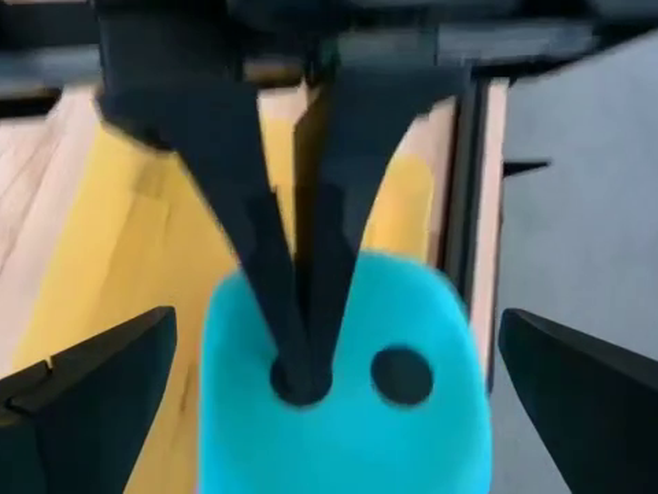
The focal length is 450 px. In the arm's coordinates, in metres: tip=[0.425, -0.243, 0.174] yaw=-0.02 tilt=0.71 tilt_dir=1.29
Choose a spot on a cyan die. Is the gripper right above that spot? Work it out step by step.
Cyan die: at (337, 371)
Going straight down, the gripper lands at: (331, 329)
Error right in the image ≈ 0.004 m
Error up in the image ≈ -0.010 m
Image right, in the arm's axes = (cos(yaw), sin(yaw)) = (cos(-0.02), sin(-0.02)) = (1.000, -0.020)
Image up, in the arm's axes = (-sin(yaw), cos(yaw)) = (0.020, 1.000)
Move = error right × image right + error up × image up = 0.004 × (1.000, -0.020) + (-0.010) × (0.020, 1.000) = (0.004, -0.010) m
Target = tip + move = (0.425, -0.243) + (0.004, -0.010) = (0.429, -0.253) m
Distance to move = √(0.004² + (-0.010)²) = 0.011 m
Lined up (within 0.02 m)? 0.011 < 0.02, so yes
